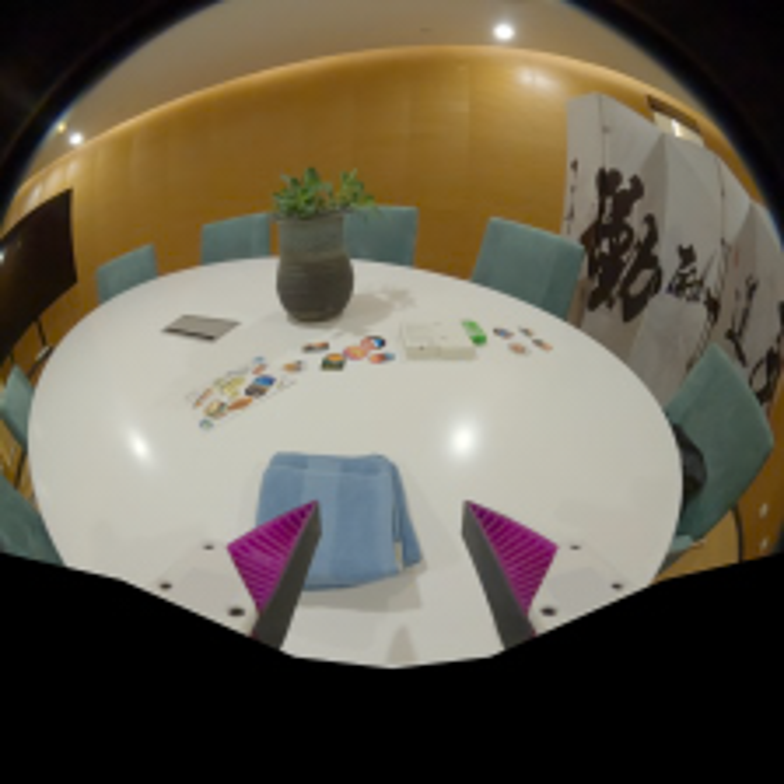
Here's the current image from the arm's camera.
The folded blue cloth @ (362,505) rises 1.8 inches from the work surface.
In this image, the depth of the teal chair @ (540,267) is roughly 44.9 inches.
